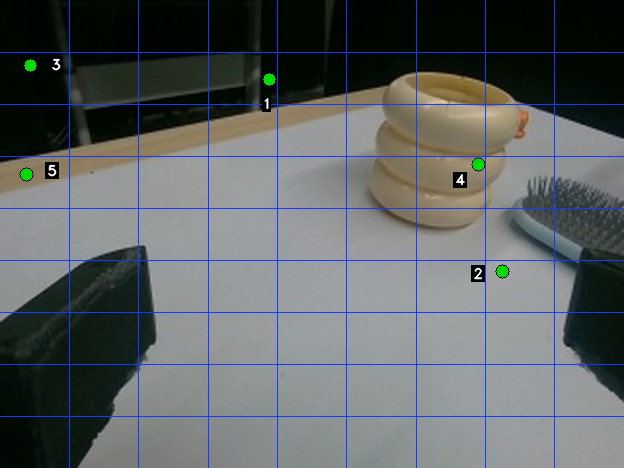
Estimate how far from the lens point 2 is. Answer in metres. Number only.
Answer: 0.302
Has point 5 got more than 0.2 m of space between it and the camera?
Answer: Yes
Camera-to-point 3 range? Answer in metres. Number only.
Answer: 1.174
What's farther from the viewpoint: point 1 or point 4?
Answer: point 1
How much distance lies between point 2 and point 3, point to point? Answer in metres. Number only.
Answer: 1.355
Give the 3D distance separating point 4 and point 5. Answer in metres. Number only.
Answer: 0.371
